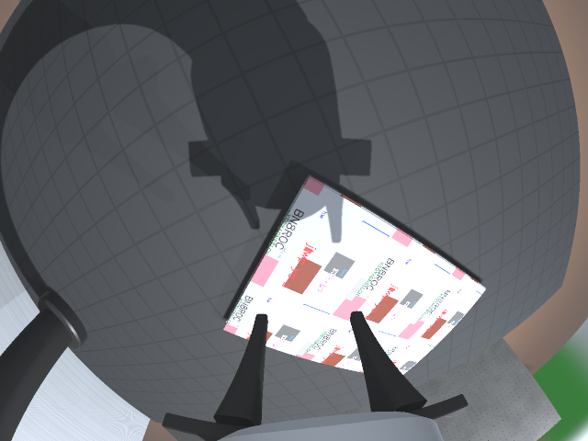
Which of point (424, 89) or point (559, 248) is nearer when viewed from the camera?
point (424, 89)

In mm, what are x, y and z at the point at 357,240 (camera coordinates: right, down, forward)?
(41, 13, 149)

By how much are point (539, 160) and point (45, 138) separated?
1.561 ft

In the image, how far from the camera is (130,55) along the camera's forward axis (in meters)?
0.110

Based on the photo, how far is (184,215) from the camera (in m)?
0.152

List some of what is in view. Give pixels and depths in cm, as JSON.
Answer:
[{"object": "book", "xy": [348, 275], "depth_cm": 15.9}]

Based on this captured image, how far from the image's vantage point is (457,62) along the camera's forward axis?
0.115 metres

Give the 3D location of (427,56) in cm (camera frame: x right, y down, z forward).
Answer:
(9.1, -11.1, 11.5)

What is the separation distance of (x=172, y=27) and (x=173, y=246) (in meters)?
0.159

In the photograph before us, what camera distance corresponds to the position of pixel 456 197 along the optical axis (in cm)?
15.0

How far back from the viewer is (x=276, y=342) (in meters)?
0.181

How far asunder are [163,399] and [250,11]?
468mm

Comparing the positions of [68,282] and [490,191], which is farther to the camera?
[68,282]

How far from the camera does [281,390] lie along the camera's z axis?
22.7cm

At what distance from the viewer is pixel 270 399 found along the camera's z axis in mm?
235

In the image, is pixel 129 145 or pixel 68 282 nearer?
pixel 129 145

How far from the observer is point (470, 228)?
0.523 ft

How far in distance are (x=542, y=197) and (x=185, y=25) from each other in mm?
354
